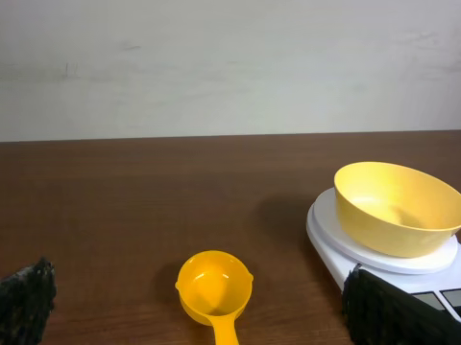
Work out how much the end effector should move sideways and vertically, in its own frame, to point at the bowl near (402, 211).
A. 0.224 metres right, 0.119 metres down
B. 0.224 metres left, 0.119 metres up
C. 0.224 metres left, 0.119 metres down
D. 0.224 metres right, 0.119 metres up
A
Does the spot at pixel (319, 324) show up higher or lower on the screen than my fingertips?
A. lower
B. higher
A
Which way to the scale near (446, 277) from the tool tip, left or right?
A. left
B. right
B
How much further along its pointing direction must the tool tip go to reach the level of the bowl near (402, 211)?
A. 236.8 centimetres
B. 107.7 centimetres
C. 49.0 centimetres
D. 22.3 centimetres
D
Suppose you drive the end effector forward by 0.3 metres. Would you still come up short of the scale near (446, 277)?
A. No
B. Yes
A
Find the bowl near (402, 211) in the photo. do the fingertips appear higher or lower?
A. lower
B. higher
A
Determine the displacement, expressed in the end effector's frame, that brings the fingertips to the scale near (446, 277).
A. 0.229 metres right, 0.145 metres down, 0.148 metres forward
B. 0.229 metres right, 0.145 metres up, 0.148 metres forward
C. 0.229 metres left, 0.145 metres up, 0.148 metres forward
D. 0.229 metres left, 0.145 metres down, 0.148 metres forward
A
